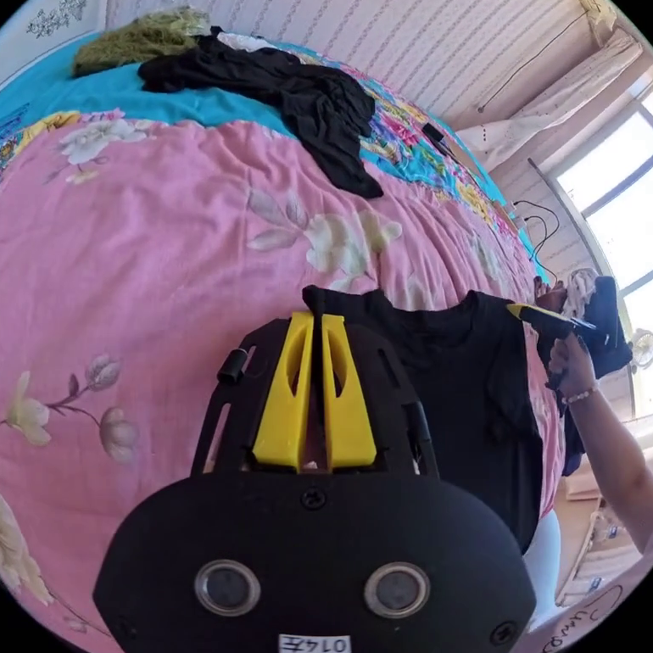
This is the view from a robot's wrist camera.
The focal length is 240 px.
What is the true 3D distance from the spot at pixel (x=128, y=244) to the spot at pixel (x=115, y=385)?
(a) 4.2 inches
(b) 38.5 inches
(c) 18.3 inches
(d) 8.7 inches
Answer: a
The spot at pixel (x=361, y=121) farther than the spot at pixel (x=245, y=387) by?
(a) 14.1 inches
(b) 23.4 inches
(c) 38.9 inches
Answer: a
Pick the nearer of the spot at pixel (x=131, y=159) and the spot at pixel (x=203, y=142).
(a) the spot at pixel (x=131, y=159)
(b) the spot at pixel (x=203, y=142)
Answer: a
